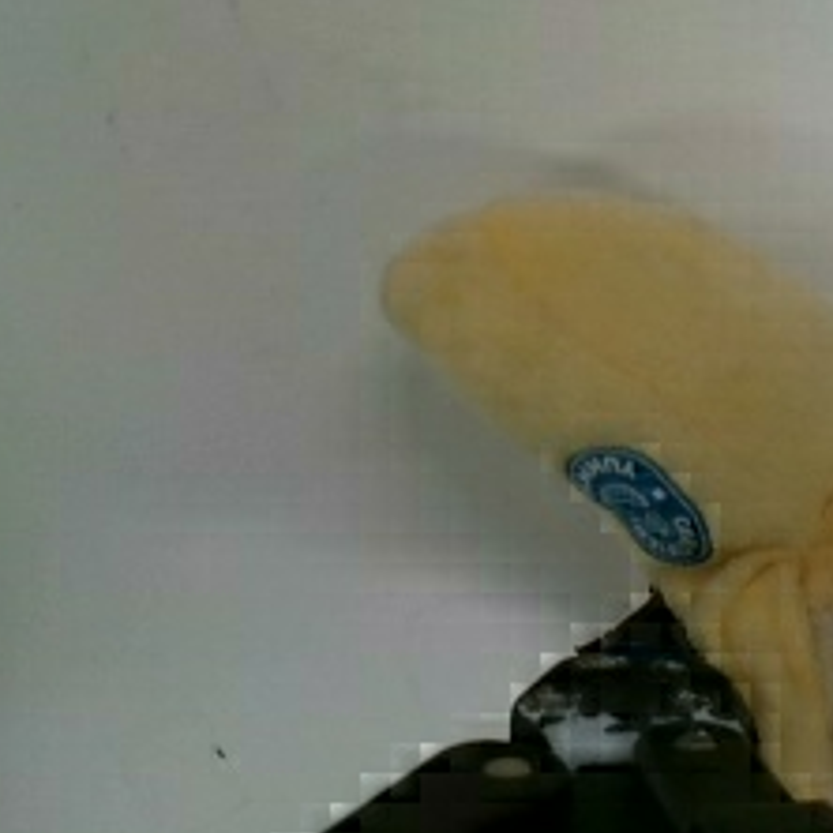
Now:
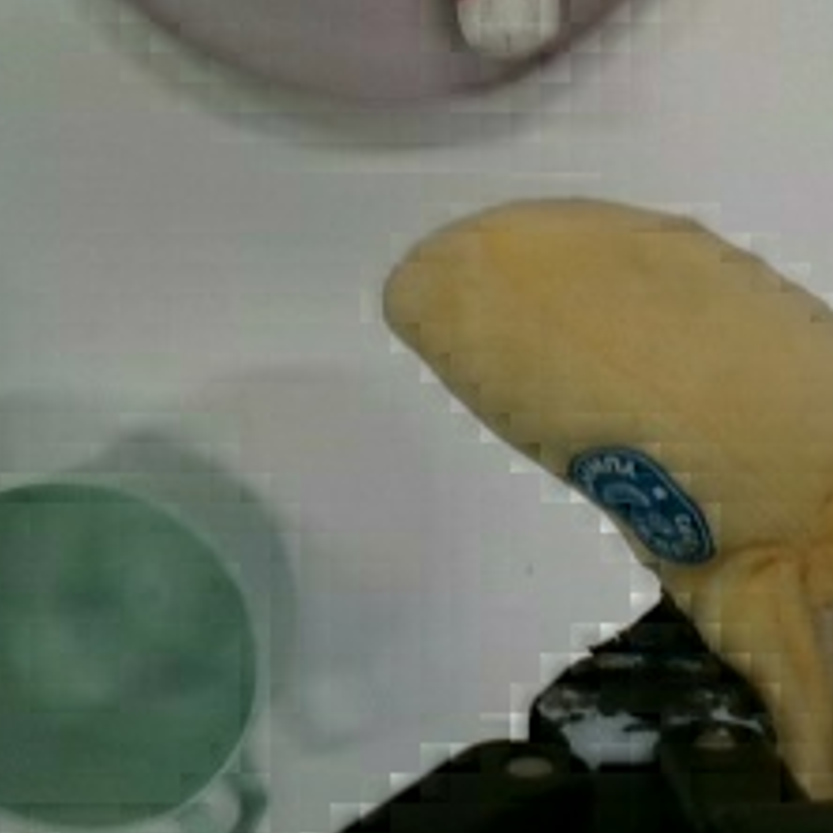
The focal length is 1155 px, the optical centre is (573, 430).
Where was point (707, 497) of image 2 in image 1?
moved
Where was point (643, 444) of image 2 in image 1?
moved
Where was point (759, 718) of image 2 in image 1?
on the gripper
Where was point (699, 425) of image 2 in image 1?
moved
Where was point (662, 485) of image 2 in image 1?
moved
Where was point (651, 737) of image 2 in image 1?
on the gripper
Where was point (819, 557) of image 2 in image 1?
moved
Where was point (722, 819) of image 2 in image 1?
on the gripper
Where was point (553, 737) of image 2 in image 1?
on the gripper
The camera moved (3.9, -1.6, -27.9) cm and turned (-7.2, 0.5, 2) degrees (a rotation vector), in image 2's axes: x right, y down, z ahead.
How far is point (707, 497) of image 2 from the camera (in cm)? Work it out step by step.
In image 1: it moved, so can't triangulate
Depth: about 14.6 cm
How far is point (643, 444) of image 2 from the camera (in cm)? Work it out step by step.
In image 1: it moved, so can't triangulate
Depth: about 14.7 cm
